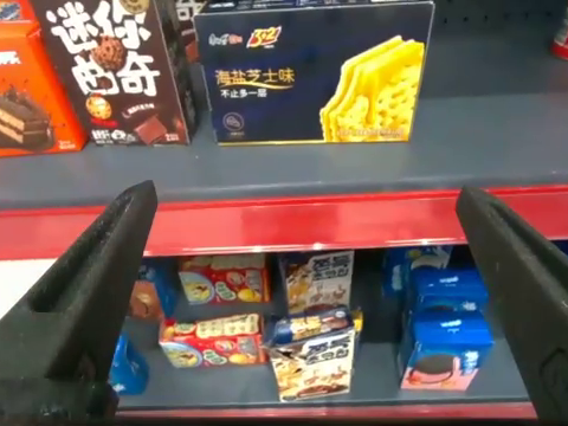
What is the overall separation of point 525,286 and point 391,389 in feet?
1.796

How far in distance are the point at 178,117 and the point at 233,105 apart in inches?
1.95

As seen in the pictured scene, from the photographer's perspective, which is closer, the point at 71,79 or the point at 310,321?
the point at 71,79

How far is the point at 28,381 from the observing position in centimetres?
6.2

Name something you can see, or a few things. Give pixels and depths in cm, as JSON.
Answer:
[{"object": "flat grey metal shelf", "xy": [490, 141], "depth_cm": 31.3}, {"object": "dark brown cookie box", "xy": [110, 71], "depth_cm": 28.9}]

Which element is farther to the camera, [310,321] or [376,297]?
[376,297]

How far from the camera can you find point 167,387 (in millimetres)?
578

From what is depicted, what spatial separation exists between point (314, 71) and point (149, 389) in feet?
1.726

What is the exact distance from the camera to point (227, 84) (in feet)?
0.947

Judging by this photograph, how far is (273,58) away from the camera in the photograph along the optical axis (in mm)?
276

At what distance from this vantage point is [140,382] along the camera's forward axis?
565 millimetres

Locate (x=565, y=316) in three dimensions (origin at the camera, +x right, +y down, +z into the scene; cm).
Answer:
(5.7, 2.1, 7.9)

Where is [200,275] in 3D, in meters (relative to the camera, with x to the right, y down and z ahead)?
(-0.140, 0.104, 0.646)

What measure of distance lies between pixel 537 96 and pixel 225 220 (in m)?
0.313

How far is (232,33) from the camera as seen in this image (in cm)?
26.5

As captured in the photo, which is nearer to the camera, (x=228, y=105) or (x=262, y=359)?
(x=228, y=105)

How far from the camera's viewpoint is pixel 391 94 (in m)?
0.290

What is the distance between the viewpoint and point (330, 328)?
0.476 meters
